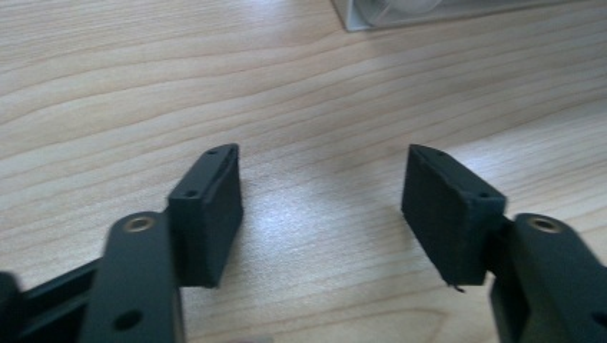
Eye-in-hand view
1. Could you estimate how far pixel 340,156 is from the camera? Reply in plain English.
About 12.1 cm from the camera.
2. Could you estimate how far pixel 110,177 is from the camera? Reply in plain English.
About 11.1 cm from the camera.
3. Could you estimate how far pixel 110,55 is from the camera? Reply in plain English.
About 13.7 cm from the camera.
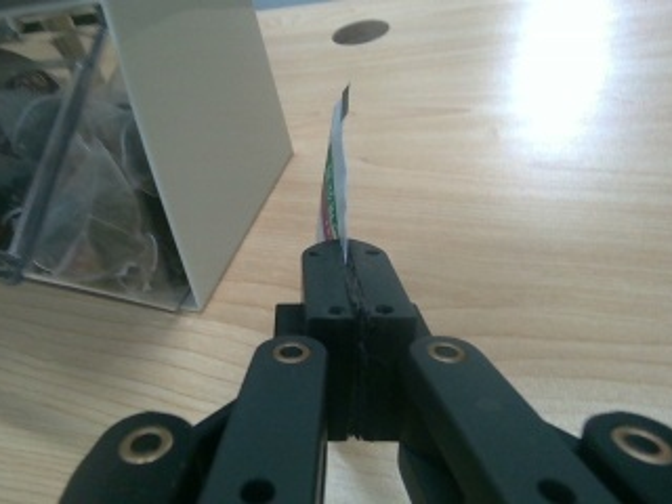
4. Could you estimate how far pixel 666,108 is from the camera? Reply in plain English.
About 25.3 cm from the camera.
5. Could you estimate how far pixel 442,198 is from the camera? Reply in plain English.
About 23.6 cm from the camera.
6. Could you estimate how far pixel 1,261 is from the camera? Reply in plain English.
About 13.6 cm from the camera.
